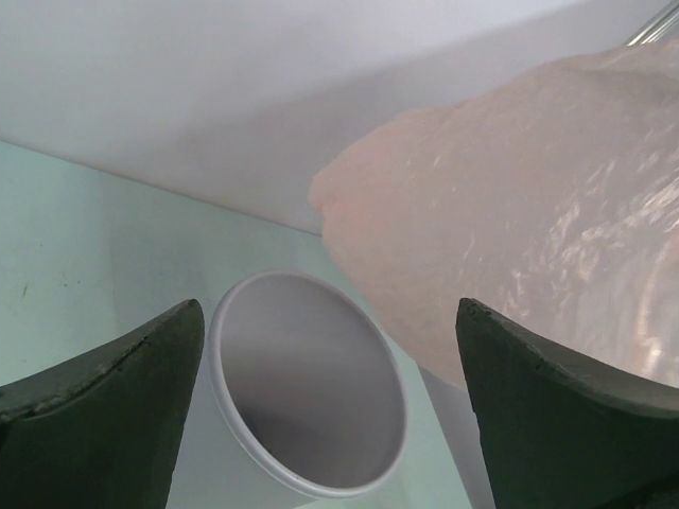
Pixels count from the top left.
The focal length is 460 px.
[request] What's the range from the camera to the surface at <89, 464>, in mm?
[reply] 79 mm
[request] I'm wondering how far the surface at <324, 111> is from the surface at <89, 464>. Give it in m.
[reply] 0.807 m
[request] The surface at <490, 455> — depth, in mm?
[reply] 119 mm
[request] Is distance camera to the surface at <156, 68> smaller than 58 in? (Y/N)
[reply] Y
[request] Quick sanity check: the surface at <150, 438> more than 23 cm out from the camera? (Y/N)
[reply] N
